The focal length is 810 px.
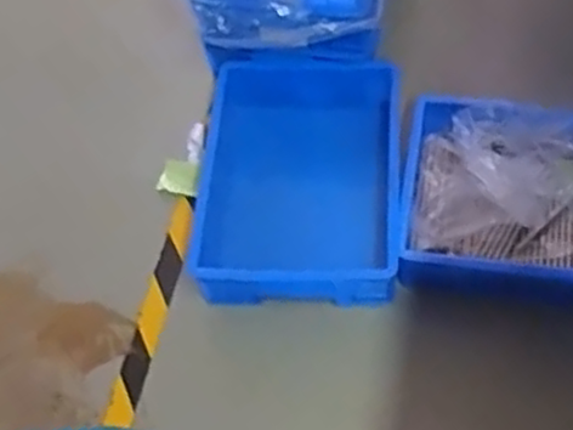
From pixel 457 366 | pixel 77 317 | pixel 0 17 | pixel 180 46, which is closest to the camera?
pixel 457 366

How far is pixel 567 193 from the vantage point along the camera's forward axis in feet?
3.902

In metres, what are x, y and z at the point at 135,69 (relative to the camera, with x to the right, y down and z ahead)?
(-0.264, -0.257, 1.450)

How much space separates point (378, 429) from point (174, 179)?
0.525 m

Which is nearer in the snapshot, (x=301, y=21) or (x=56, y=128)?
(x=301, y=21)

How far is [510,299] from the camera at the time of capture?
1.135 m

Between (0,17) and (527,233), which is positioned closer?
(527,233)

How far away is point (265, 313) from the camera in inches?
49.21

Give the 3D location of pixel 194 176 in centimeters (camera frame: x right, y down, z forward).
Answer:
(-14.7, -6.4, 134.4)

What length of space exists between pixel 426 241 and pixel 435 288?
0.236ft

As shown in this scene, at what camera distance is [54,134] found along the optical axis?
150.9 cm

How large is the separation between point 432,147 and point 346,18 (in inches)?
9.67

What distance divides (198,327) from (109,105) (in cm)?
46.8

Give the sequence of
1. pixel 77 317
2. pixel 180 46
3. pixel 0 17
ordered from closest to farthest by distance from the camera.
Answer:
pixel 77 317 → pixel 180 46 → pixel 0 17

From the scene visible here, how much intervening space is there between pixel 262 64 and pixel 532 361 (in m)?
0.653

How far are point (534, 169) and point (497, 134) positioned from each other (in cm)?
7.8

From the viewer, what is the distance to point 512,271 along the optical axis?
113.7 cm

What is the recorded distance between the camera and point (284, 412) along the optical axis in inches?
47.73

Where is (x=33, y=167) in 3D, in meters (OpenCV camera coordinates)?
(-0.452, -0.089, 1.514)

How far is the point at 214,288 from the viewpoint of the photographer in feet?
4.025

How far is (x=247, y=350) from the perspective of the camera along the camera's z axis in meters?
1.242

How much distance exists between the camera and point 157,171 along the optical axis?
1467 mm

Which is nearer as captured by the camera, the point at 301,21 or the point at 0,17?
the point at 301,21
